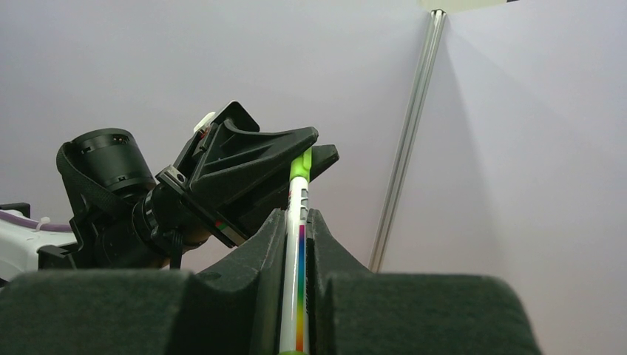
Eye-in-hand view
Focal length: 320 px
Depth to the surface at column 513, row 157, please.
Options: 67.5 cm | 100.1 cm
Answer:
67.5 cm
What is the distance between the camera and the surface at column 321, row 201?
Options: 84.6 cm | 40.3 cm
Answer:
84.6 cm
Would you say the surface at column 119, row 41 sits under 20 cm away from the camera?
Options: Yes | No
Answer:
No
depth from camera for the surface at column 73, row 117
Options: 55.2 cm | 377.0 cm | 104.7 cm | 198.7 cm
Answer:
55.2 cm
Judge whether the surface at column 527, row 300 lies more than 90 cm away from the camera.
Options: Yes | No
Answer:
No
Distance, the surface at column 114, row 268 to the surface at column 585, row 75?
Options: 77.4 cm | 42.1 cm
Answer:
77.4 cm
